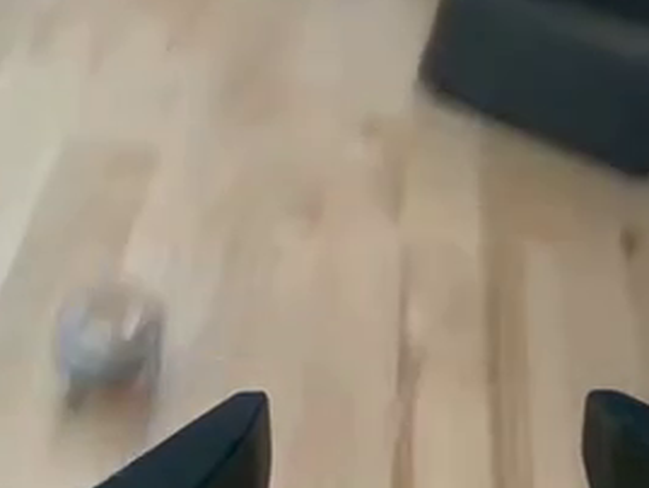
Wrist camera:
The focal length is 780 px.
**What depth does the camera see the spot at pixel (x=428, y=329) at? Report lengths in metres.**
0.399 m.

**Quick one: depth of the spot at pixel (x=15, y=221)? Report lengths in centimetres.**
37.8 cm.

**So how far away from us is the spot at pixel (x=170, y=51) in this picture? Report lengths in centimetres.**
48.4 cm.

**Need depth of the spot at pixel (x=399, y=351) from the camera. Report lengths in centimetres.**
38.5 cm.

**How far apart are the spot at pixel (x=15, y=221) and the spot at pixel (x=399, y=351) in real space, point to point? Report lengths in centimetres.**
19.5 cm.

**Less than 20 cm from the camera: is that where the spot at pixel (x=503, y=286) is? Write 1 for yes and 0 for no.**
0

